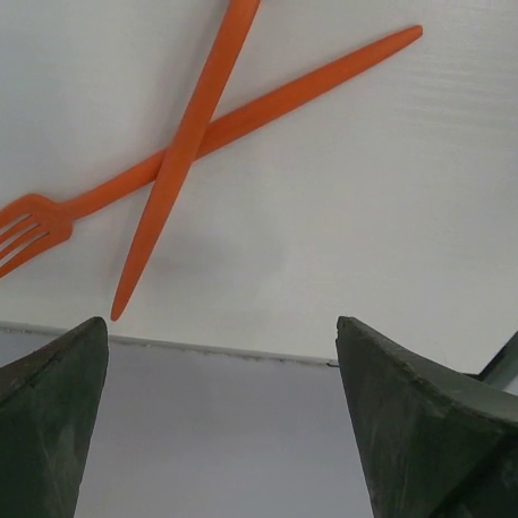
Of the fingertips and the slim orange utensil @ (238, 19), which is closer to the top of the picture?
the slim orange utensil @ (238, 19)

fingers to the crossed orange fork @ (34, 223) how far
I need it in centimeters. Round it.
9 cm

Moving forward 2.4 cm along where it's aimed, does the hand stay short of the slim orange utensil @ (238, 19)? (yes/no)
yes

